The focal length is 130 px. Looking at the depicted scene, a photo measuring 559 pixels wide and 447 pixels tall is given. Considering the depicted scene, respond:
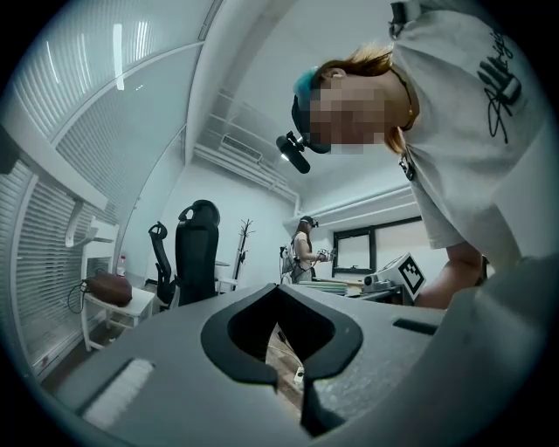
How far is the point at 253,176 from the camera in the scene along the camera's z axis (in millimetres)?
3088

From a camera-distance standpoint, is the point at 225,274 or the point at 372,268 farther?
the point at 225,274

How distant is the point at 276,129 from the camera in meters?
2.467

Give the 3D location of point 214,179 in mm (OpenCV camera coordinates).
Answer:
(-1439, -907, 2788)

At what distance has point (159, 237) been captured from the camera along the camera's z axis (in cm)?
104.5

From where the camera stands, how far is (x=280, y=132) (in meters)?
2.511

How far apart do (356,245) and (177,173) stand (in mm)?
3842

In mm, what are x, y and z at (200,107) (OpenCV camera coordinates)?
(-1177, -1710, 1483)

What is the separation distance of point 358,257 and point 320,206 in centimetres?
149.8

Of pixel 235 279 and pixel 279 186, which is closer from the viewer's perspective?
pixel 235 279

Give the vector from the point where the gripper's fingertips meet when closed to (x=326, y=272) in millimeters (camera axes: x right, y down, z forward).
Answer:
(1144, 1219, 2744)

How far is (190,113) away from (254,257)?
9.448 feet

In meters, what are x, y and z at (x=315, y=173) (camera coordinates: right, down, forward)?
(1.041, -1.233, 3.369)

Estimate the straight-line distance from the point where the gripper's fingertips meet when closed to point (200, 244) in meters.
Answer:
0.652

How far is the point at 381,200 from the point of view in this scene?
172.1 centimetres

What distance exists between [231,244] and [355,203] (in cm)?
250.5

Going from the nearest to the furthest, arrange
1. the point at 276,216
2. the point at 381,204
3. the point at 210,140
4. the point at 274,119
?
the point at 381,204, the point at 274,119, the point at 210,140, the point at 276,216

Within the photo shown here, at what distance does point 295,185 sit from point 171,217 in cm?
319.0

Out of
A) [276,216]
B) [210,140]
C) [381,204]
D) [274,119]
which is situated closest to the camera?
[381,204]

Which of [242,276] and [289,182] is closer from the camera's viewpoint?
[242,276]

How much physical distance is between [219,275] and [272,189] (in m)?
2.424

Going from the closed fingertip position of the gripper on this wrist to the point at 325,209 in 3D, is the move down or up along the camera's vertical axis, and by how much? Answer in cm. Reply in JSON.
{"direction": "up", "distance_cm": 23.4}

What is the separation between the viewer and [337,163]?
9.528 ft

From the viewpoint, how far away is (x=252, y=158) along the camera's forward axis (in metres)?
2.698

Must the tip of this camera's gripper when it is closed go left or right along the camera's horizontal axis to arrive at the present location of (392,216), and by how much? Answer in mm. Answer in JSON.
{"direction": "right", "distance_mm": 2028}

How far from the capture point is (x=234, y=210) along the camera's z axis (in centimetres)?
289.8

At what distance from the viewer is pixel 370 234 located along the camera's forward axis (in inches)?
90.05
